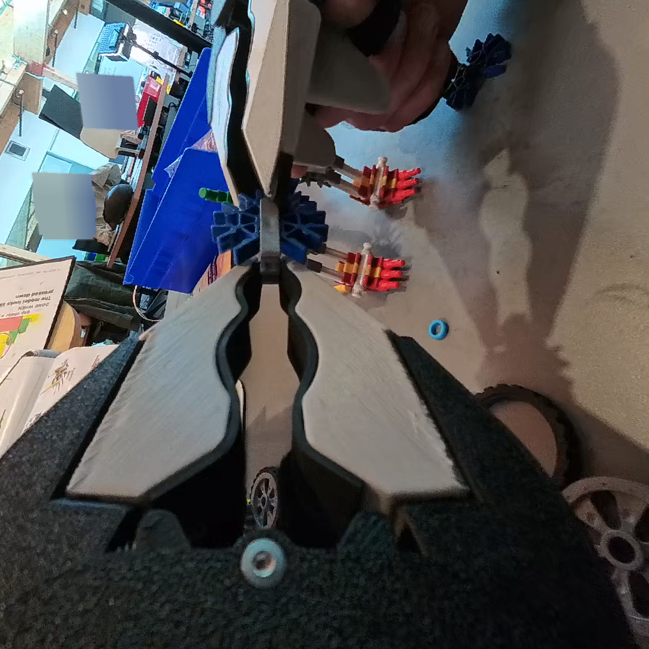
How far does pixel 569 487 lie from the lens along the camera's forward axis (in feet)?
0.473

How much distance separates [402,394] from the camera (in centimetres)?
8.4

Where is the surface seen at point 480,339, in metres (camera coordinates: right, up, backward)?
(0.067, -0.005, -0.191)

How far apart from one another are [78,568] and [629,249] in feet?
0.589

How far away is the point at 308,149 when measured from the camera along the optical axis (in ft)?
0.600

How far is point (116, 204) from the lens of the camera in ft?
6.949

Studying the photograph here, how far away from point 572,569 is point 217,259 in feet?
1.506

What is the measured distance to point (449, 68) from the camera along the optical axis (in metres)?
0.206

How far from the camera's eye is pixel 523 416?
0.168m

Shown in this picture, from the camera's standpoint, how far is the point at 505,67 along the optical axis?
8.47 inches

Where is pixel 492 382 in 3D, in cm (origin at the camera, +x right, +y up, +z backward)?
(6.8, -2.3, -18.1)

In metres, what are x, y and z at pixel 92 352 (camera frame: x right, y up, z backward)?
(-0.162, -0.019, -0.264)

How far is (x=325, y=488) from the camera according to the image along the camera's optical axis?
0.237 feet

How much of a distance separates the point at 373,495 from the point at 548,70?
0.711 ft

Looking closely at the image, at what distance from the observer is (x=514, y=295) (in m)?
0.183

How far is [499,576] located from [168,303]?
30.29 inches
